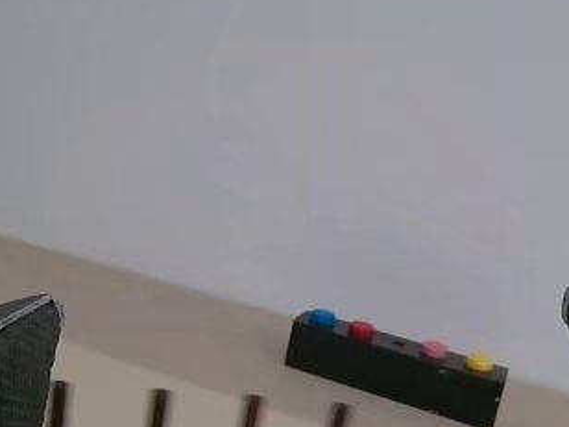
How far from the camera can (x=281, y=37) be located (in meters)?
0.75

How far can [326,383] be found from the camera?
58.5 cm

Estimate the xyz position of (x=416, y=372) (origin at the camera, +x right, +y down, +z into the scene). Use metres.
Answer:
(0.102, 0.124, 0.562)

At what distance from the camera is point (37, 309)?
9.3cm

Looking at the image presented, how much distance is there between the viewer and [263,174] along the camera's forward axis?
0.78 metres

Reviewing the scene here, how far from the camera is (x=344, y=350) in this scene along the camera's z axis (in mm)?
585

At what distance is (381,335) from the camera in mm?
597

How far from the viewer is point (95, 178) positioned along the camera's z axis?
2.724 feet

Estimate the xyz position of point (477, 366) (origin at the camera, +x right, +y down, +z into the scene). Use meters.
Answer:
(0.145, 0.116, 0.548)

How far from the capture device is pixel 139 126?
80.9cm

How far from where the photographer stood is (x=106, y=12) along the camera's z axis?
0.79 m
